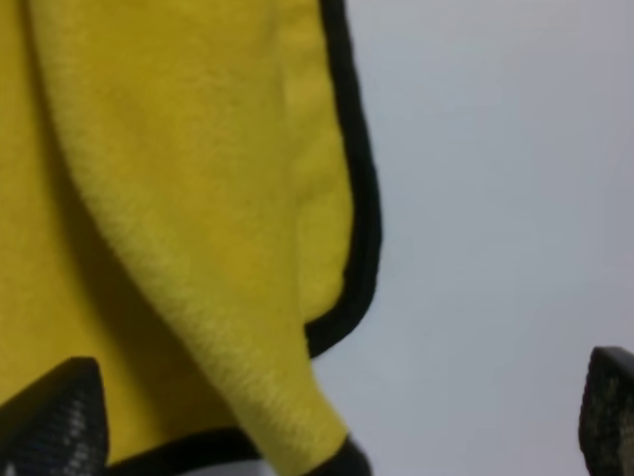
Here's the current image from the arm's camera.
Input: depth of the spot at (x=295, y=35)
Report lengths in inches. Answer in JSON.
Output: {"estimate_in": 7.1}
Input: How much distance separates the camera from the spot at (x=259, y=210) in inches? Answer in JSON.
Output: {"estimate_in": 6.2}
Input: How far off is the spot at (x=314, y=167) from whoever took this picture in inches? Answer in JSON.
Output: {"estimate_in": 7.3}
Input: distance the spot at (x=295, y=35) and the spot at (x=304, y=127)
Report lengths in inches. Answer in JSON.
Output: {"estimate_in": 1.0}
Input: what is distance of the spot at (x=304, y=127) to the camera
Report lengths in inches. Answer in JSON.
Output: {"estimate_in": 7.2}
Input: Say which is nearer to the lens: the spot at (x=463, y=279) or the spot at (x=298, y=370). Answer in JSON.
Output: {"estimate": "spot at (x=298, y=370)"}
